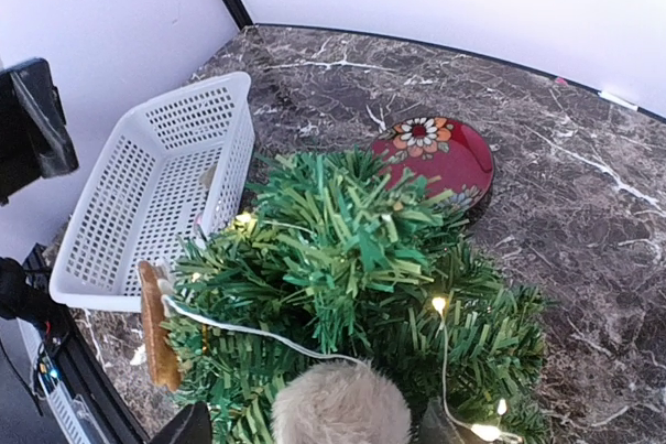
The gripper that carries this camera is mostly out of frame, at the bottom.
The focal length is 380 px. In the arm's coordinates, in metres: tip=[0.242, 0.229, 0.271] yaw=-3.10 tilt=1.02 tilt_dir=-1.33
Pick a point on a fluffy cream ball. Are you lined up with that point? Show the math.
Fluffy cream ball: at (341, 426)
Going straight down, the gripper lands at: (329, 426)
Gap right in the image ≈ 0.004 m
Gap up in the image ≈ 0.000 m
Image right, in the arm's axes = (cos(yaw), sin(yaw)) = (cos(-3.10), sin(-3.10)) = (-0.999, -0.042)
Image up, in the arm's axes = (-sin(yaw), cos(yaw)) = (0.042, -0.999)
Move = gap right * image right + gap up * image up = 0.004 * (-0.999, -0.042) + 0.000 * (0.042, -0.999) = (-0.004, 0.000) m
Goal = tip + move = (0.242, 0.229) + (-0.004, 0.000) = (0.238, 0.229) m
Distance to move = sqrt((-0.004)^2 + 0.000^2) = 0.004 m
Lined up (within 0.02 m)? 0.004 < 0.02, so yes
